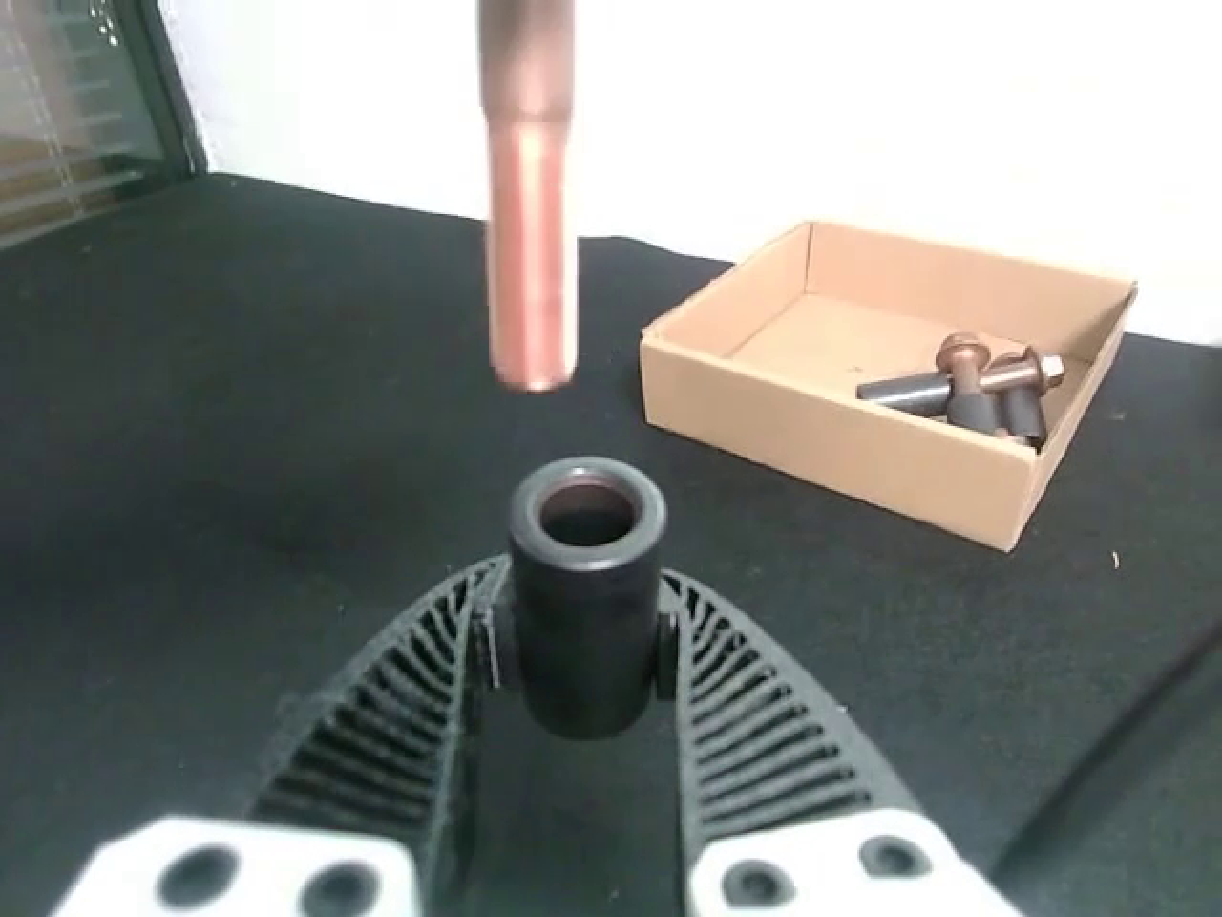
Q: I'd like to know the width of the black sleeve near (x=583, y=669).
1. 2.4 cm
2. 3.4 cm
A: 1
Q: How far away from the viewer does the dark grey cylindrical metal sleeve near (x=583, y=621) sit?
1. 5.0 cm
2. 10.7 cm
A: 2
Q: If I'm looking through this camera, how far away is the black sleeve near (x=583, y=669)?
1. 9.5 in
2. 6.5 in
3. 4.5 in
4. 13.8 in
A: 3
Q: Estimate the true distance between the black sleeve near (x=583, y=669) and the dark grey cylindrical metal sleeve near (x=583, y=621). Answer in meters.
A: 0.010 m
